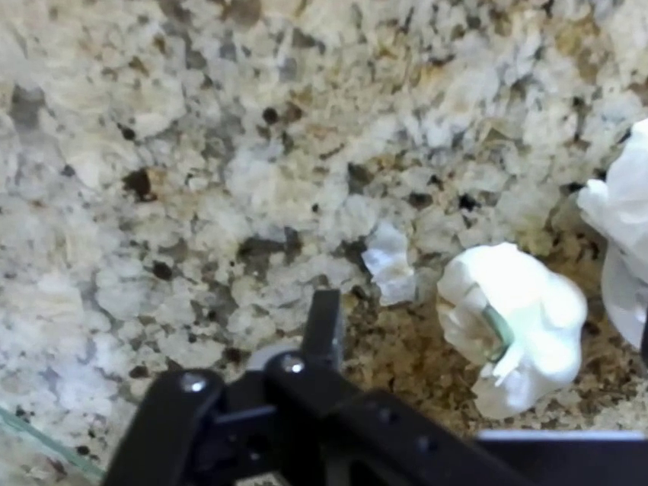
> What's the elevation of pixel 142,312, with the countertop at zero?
Its height is 0.0 cm.
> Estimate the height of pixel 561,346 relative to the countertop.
It's 3.3 cm up.
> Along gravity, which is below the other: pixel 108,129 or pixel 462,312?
Pixel 108,129 is lower.
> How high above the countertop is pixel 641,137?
Its height is 2.2 cm.
